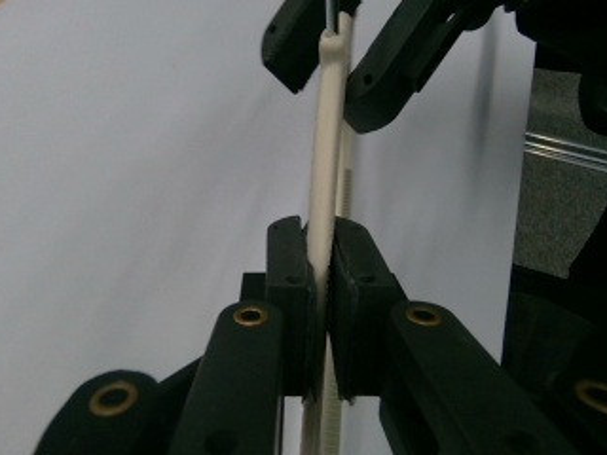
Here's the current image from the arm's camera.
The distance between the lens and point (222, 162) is 28 cm.
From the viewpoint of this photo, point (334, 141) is 8 cm away.
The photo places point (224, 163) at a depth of 28 cm.
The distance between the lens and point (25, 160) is 27 cm.
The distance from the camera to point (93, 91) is 32 cm.
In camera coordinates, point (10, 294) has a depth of 21 cm.
